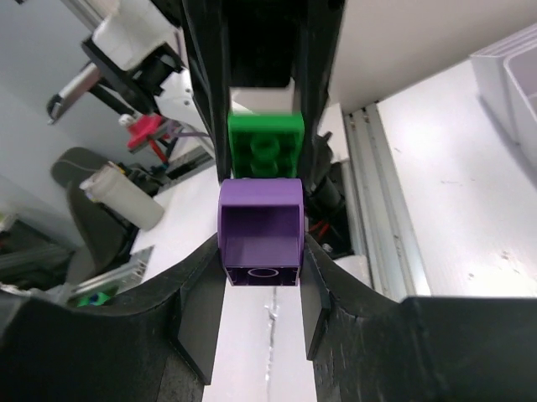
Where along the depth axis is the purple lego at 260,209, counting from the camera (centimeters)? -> 12.8
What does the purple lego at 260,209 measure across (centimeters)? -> 3.2
